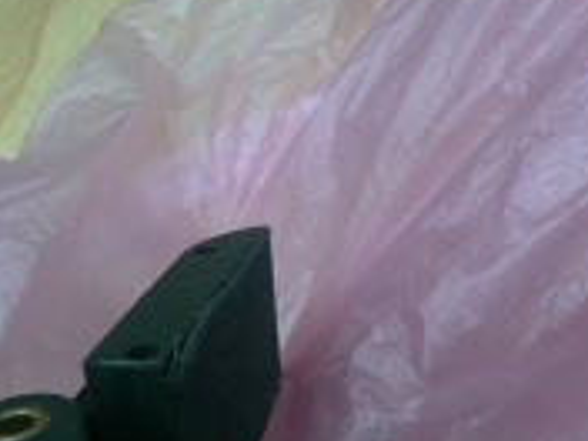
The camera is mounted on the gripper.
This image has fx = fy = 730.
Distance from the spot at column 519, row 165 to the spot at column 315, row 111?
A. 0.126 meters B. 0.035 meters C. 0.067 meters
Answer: B
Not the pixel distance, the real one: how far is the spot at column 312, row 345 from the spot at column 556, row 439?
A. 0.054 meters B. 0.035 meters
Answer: B
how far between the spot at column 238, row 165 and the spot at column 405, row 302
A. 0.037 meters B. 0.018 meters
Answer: A
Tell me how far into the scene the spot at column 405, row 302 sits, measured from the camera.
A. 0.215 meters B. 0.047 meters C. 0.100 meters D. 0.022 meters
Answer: C
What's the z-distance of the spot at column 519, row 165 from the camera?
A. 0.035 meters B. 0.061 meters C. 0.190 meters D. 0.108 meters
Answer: D
